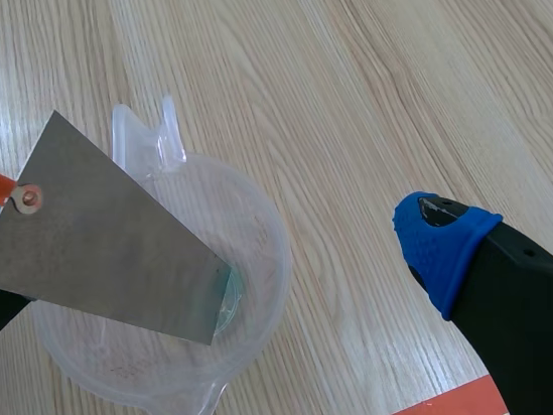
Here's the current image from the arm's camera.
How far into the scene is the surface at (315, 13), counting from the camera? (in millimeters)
The surface at (315, 13) sits about 317 mm away.
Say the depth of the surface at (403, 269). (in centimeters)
Depth: 25 cm.
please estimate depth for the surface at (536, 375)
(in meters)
Approximately 0.07 m.
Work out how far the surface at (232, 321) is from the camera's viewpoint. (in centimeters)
Depth: 23 cm.
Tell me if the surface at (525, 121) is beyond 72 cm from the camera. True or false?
false
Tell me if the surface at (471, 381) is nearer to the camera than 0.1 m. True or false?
false
